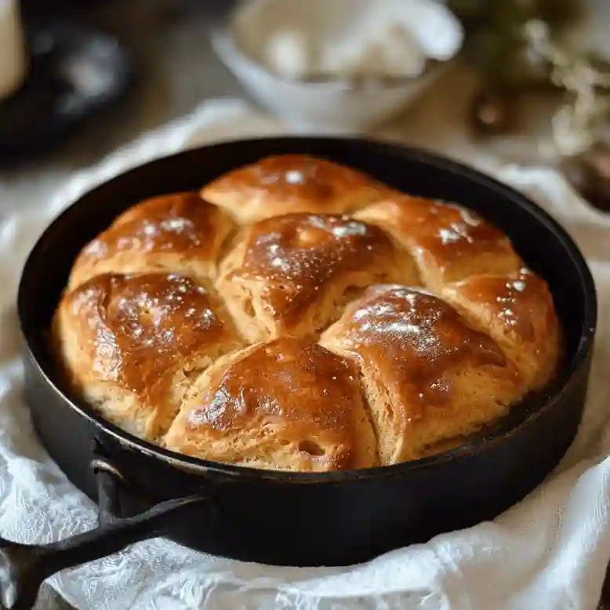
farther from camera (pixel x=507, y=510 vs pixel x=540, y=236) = pixel x=540, y=236
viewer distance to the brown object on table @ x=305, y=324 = 62.9 centimeters
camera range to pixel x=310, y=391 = 59.4 centimeters
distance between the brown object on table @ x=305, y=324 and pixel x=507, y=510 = 12.2 centimeters
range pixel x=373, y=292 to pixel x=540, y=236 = 12.1 centimeters
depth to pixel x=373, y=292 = 64.3 centimeters
